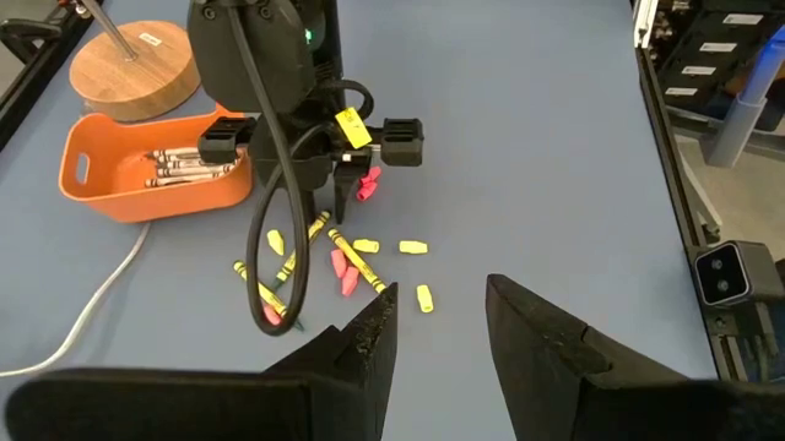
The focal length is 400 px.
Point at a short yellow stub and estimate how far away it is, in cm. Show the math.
Position in the image: (350, 121)
Opposite edges: (344, 110), (364, 145)
Size in pixels = √((364 − 344)² + (145 − 110)²) = 40 px
Physical size ≈ 2.8 cm
Depth = focal length × physical size / size in pixels = 400 × 2.8 / 40 = 28.0 cm
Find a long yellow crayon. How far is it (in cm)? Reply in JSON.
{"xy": [341, 244], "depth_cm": 36.7}
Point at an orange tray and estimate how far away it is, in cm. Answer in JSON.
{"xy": [113, 145], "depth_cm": 39.4}
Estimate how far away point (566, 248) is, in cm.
36.6
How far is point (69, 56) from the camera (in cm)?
50.8
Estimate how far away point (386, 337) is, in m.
0.08
